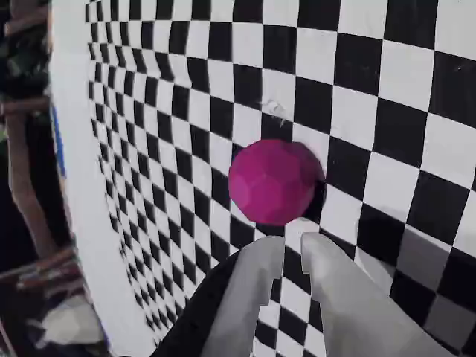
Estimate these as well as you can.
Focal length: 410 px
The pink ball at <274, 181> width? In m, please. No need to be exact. 0.04 metres
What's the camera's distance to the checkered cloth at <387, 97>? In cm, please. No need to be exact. 13 centimetres
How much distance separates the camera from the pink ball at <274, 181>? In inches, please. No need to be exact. 6 inches
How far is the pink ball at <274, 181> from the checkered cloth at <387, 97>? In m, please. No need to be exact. 0.05 metres
